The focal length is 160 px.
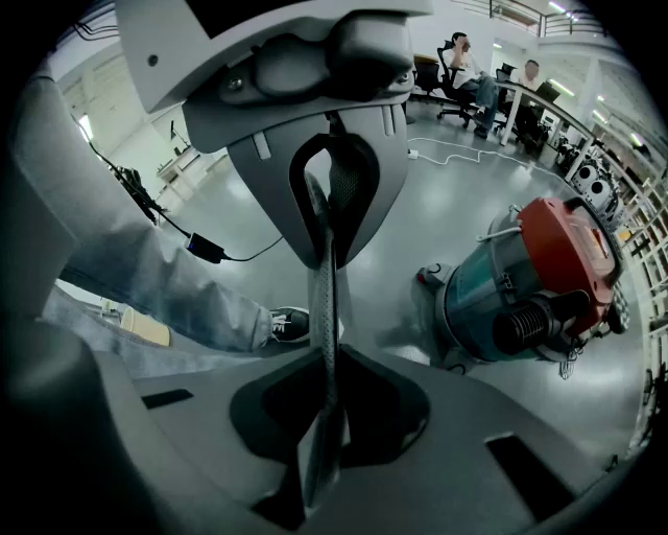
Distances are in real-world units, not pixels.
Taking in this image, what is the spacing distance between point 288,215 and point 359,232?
52mm

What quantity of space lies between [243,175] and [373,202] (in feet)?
0.29

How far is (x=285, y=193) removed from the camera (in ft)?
0.31

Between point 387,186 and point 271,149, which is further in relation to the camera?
point 387,186

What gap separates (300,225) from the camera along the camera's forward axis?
105mm

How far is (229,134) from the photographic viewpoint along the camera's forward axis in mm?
65

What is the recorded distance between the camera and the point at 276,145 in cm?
7.5

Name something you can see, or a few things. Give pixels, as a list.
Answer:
- sneaker (288, 322)
- black adapter (206, 246)
- glossy grey floor (418, 199)

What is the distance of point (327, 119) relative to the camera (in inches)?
3.10

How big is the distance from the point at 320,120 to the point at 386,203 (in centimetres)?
6.9

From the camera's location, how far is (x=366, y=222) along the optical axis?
4.40 inches

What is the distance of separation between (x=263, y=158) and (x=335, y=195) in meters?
0.06

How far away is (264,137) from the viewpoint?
7.1cm

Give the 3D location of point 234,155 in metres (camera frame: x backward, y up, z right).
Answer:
(-0.073, 0.066, -0.060)

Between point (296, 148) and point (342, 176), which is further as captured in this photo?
point (342, 176)

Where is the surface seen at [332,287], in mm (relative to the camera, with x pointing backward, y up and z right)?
(-101, -14, -1)

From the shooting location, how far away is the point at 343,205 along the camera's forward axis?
0.12 metres
